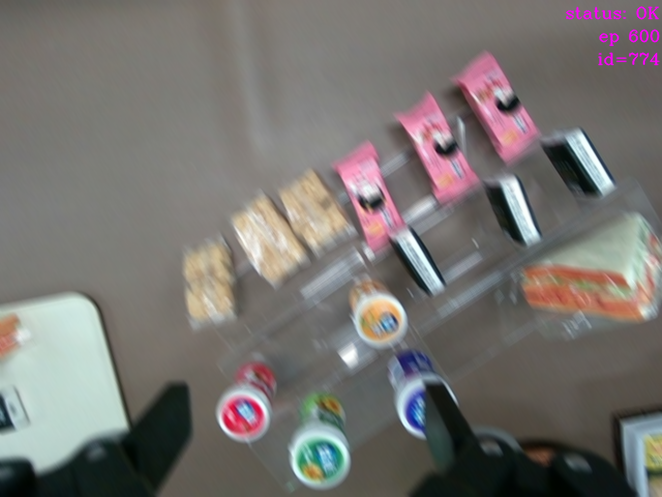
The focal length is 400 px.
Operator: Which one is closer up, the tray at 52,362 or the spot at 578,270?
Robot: the spot at 578,270
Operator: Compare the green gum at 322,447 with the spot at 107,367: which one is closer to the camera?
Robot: the green gum at 322,447
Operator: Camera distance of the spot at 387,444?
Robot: 61.9 centimeters
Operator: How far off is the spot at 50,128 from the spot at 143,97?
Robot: 14.1 centimeters
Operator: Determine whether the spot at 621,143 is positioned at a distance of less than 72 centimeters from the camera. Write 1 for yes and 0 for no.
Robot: 1
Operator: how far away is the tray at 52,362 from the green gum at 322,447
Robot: 47.2 centimeters
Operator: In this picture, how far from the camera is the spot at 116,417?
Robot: 60.4 centimeters
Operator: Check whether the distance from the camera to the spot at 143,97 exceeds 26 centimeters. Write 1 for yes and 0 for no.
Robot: 1
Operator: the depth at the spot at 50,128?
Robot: 55.9 centimeters
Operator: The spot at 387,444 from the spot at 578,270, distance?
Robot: 40.5 centimeters
